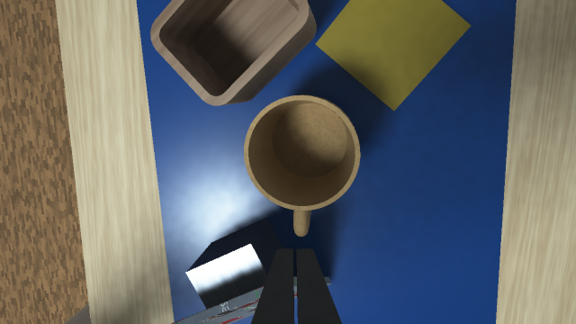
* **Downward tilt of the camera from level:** 76 deg
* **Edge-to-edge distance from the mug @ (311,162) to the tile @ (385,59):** 2.7 centimetres
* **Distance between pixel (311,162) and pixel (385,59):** 10.0 centimetres
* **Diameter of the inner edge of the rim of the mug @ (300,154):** 7.1 centimetres
